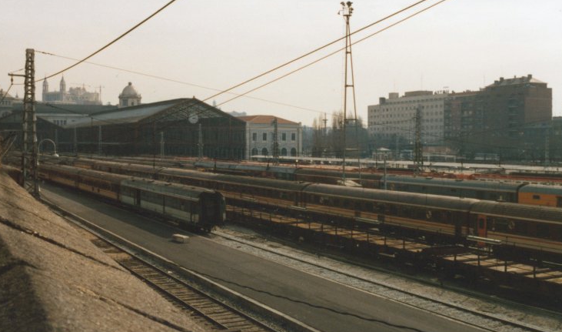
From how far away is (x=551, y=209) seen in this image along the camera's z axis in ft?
78.5

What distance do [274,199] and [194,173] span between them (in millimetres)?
12873

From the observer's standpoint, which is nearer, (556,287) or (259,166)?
(556,287)

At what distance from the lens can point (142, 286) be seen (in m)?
9.63

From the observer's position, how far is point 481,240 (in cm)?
2463

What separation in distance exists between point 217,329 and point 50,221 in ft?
22.5

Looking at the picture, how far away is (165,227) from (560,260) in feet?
82.8

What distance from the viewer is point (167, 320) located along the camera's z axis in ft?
23.4

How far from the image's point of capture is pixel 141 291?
8690mm

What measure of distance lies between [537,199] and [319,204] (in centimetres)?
1429

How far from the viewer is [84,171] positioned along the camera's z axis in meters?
57.9

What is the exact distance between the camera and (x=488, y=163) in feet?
258

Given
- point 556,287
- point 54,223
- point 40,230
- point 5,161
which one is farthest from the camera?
point 5,161

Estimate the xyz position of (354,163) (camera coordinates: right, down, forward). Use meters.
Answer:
(11.33, -0.35, 78.99)

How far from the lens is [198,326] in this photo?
7842 millimetres

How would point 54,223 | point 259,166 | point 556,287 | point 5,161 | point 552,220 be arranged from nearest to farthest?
point 54,223 → point 556,287 → point 552,220 → point 259,166 → point 5,161

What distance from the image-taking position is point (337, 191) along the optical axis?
3590cm

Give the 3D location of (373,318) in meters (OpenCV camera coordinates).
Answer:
(3.13, 5.16, 17.44)

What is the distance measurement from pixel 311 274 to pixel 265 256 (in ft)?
16.5

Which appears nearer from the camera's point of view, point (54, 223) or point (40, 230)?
point (40, 230)

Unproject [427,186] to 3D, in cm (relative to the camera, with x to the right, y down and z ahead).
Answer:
(1123, 153, 3927)

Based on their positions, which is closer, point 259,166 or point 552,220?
point 552,220

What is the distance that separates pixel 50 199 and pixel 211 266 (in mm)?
33038
